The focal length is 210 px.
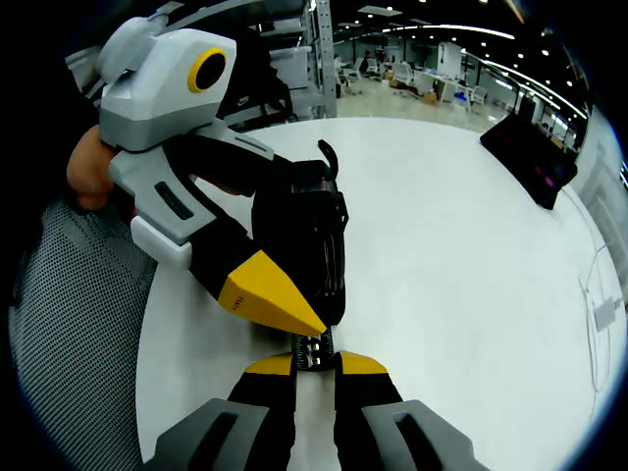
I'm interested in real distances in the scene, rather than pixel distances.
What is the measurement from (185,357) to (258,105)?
3.436ft

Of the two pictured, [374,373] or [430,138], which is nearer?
[374,373]

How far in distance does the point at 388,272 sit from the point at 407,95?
425.5 cm

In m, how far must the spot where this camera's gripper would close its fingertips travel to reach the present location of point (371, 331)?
0.035

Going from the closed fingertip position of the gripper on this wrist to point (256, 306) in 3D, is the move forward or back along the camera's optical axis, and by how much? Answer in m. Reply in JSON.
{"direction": "back", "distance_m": 0.039}

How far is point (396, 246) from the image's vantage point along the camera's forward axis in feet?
0.550

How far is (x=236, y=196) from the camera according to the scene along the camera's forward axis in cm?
24.6

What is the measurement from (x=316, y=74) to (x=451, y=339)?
4.542ft

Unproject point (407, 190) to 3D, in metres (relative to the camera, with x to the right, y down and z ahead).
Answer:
(0.101, -0.064, 0.205)

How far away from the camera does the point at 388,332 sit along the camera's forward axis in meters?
0.129

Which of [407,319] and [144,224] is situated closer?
[144,224]

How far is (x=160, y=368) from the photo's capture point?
11.8 cm

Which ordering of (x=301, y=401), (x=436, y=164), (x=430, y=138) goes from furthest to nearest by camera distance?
(x=430, y=138)
(x=436, y=164)
(x=301, y=401)

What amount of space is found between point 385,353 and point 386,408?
7.6 centimetres

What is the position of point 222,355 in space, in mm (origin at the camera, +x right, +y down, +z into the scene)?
(-69, 79, 128)

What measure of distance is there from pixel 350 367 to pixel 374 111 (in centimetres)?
290.0

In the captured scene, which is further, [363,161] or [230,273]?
[363,161]

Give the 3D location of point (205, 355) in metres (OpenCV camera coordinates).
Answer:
(-0.084, 0.081, 0.127)

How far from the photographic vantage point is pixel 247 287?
82mm

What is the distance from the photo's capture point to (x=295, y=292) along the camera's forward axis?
0.310 ft

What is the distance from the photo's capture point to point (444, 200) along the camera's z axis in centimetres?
19.4

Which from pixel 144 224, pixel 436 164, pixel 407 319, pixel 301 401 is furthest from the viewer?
pixel 436 164

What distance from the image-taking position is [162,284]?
0.550 ft

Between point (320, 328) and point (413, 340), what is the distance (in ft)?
0.248

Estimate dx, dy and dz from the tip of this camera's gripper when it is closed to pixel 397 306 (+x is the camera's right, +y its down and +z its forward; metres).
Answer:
(0.056, -0.020, 0.014)

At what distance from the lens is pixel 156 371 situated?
115 mm

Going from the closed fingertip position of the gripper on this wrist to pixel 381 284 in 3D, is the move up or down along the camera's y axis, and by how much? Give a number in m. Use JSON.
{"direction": "up", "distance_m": 0.035}
